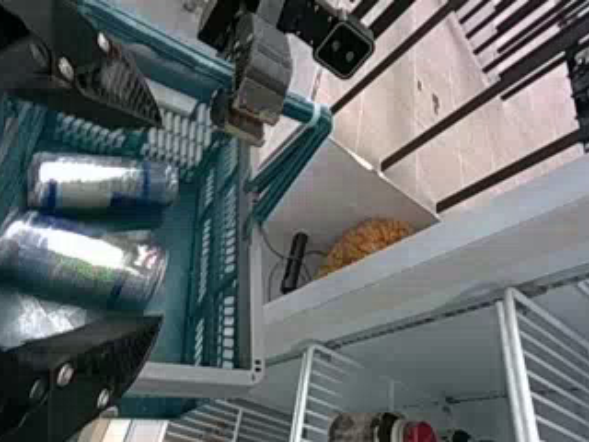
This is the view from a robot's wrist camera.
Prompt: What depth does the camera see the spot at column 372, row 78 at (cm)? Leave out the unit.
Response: 110.7

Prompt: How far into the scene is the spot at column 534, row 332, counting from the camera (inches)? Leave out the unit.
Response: 14.8

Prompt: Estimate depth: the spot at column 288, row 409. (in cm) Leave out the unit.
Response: 93.7

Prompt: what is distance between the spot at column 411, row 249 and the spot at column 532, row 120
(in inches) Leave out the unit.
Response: 116.6

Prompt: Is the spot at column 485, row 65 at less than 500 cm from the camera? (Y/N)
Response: Y.

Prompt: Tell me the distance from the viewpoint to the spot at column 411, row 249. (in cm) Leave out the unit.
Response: 39.9

